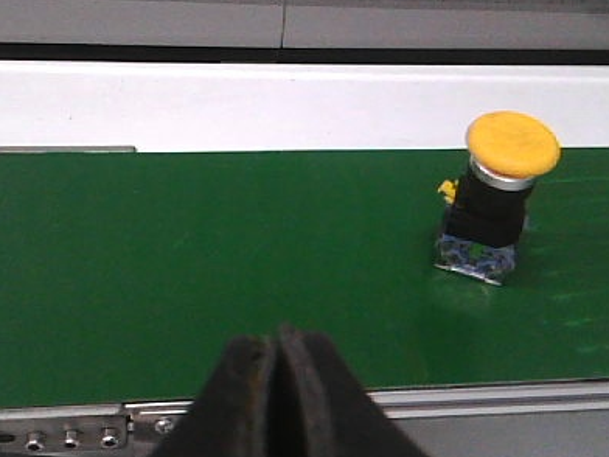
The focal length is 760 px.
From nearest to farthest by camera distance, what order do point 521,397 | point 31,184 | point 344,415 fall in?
point 344,415
point 521,397
point 31,184

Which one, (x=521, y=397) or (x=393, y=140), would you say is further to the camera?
(x=393, y=140)

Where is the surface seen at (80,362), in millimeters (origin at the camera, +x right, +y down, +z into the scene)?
(-92, 55, 311)

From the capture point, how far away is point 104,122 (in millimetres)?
518

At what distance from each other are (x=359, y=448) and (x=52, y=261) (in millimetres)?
290

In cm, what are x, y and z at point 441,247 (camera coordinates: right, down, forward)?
(6.4, 0.9, 36.0)

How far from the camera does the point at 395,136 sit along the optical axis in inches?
21.25

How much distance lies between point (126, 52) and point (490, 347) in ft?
1.21

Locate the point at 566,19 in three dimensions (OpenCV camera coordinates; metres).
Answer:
(0.201, -0.161, 0.595)

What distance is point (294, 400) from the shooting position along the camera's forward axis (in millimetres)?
102

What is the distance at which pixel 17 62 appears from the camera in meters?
0.55

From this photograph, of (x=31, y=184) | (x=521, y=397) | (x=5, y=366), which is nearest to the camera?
(x=5, y=366)

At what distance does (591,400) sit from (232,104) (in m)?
0.32

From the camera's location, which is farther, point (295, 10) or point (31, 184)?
point (295, 10)

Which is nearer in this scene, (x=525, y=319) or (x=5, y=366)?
(x=5, y=366)

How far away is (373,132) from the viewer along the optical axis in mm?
540

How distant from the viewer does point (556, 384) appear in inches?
13.03

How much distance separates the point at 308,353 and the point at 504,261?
266 mm

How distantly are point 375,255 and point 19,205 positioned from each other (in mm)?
174

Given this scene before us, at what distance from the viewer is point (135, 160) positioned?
0.40 meters

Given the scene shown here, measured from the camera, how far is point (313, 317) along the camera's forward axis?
339 mm

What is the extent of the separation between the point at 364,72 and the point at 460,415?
1.062ft

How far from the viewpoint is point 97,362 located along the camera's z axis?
1.023 feet
